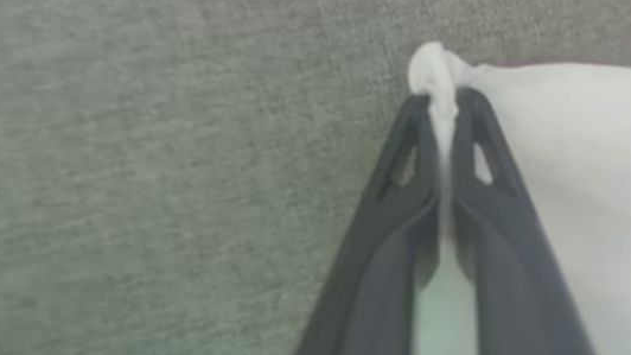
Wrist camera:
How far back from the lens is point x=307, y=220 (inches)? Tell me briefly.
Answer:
The camera is separated from point x=307, y=220 by 4.7 in.
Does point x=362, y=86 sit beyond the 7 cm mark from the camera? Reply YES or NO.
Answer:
YES
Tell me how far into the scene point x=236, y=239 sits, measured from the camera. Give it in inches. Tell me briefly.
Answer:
The distance between the lens and point x=236, y=239 is 4.8 in.
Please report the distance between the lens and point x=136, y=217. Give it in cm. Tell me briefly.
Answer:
From the viewpoint of this photo, point x=136, y=217 is 12.2 cm away.
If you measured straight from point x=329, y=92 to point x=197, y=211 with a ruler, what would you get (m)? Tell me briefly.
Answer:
Straight-line distance, point x=329, y=92 to point x=197, y=211: 0.033 m.
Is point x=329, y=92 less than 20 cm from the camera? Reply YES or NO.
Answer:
YES
